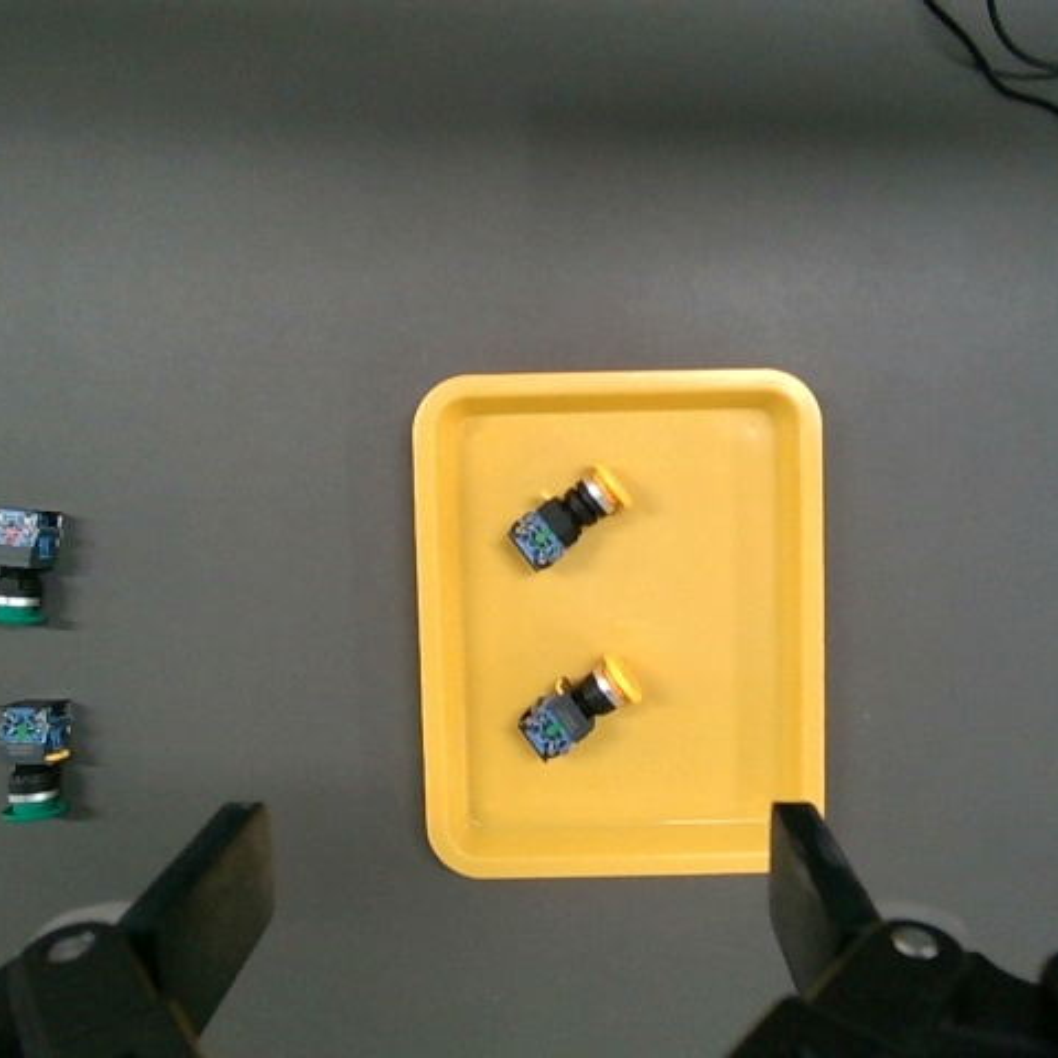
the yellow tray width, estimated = 0.26 m
